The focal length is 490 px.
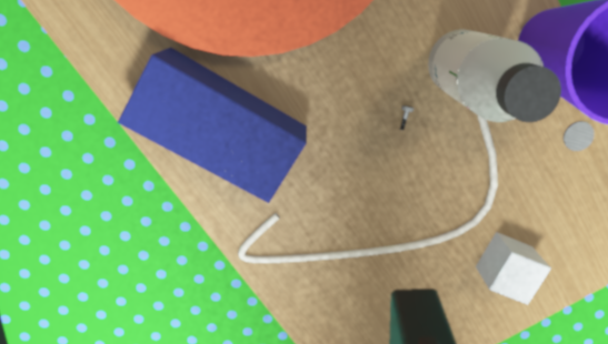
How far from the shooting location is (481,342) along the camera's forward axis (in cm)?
45.8

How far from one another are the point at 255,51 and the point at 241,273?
194 mm

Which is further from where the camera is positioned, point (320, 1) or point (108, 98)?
point (108, 98)

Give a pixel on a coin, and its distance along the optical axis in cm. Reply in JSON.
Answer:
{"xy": [578, 135], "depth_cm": 38.7}

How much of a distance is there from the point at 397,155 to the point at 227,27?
16.5cm

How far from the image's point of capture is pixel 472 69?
278mm

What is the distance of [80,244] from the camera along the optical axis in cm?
42.7

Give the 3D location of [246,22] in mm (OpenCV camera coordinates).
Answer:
(-41, -106, 348)

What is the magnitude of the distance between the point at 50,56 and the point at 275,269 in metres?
0.24

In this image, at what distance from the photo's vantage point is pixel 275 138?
13.43 inches

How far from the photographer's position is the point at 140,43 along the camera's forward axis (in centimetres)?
36.8

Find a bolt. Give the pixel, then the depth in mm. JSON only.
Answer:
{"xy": [405, 117], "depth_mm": 378}

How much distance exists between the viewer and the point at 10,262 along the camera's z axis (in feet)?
1.42

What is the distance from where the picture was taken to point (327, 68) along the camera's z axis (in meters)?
0.37

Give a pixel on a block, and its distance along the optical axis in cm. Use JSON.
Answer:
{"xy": [213, 123], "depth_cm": 33.8}

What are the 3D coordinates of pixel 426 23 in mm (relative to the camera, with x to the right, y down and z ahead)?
(92, -111, 360)

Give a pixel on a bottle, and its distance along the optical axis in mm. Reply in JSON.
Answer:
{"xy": [494, 77], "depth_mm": 264}

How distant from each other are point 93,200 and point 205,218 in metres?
0.09

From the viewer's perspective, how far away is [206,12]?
0.35 meters
